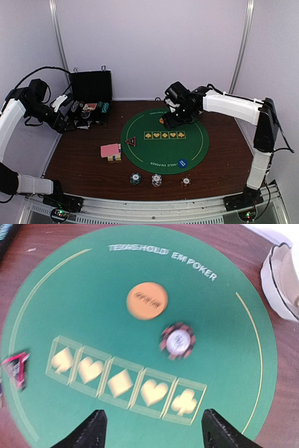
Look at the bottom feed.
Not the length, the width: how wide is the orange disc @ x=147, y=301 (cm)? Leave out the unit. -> 5
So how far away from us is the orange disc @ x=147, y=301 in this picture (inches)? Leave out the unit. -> 8
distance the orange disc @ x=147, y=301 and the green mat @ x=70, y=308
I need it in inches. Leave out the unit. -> 4
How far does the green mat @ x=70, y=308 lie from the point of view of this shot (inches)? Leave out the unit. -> 8
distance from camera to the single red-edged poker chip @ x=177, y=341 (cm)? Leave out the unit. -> 19
